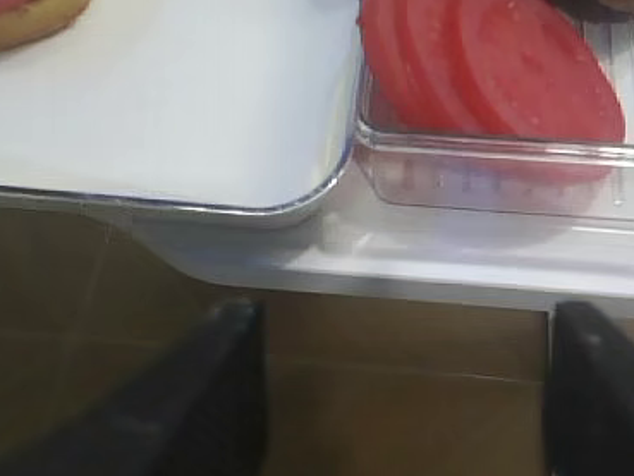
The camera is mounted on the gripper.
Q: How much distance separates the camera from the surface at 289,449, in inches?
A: 40.5 inches
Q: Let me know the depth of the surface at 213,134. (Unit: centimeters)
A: 31.0 centimeters
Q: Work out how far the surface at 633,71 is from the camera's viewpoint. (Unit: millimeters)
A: 316 millimeters
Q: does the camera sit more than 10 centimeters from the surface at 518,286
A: yes
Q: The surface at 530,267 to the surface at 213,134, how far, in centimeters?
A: 12.3 centimeters
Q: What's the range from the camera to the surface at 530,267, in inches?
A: 11.1 inches
